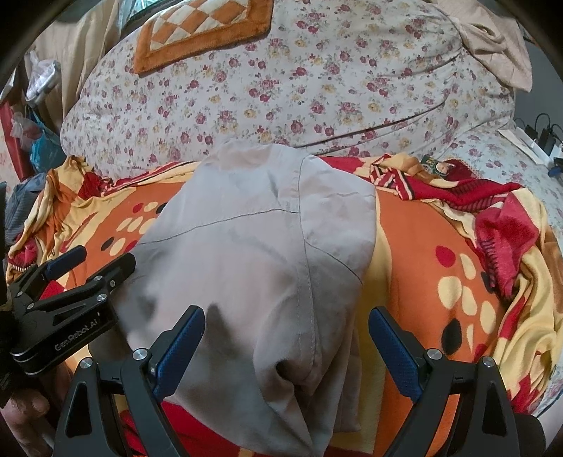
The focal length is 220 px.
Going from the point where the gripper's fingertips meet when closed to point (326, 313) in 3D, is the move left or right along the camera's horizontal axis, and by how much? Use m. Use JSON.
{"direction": "right", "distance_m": 0.022}

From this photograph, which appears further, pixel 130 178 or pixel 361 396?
pixel 130 178

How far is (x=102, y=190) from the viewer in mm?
457

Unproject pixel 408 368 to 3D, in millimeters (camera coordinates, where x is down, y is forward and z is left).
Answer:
(47, 65, -49)

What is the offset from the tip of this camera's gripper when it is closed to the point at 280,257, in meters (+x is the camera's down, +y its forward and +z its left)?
(-0.031, 0.004, 0.002)

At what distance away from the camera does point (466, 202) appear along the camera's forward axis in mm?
256

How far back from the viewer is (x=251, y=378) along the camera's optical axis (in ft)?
0.336

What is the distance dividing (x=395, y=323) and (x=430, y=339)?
0.335 ft

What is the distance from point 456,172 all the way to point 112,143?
0.880 m

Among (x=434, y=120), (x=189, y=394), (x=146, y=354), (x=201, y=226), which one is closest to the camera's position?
(x=146, y=354)

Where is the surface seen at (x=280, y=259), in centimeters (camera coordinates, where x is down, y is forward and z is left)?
(0.7, 13.3, 0.1)

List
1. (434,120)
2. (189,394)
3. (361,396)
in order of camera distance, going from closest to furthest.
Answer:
(189,394) → (361,396) → (434,120)

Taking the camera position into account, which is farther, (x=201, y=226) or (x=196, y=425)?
(x=201, y=226)

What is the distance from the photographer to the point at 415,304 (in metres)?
0.172

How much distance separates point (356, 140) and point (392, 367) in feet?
1.396

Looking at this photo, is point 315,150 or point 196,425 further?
point 315,150

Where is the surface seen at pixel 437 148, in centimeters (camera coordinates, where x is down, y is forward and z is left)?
(-22.4, 35.9, -34.8)

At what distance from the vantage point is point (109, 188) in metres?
0.460

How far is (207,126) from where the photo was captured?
1.341 feet

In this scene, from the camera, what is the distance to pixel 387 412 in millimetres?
111

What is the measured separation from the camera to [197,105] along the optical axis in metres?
0.400

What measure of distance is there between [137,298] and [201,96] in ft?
1.567

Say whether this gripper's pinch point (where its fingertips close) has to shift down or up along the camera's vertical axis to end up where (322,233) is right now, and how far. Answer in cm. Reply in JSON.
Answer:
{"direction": "up", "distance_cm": 4.7}

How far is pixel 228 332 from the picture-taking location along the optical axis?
11.8 cm

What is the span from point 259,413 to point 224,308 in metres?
0.067

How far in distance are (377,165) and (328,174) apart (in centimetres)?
25.2

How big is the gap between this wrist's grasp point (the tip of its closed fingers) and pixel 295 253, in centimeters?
3.4
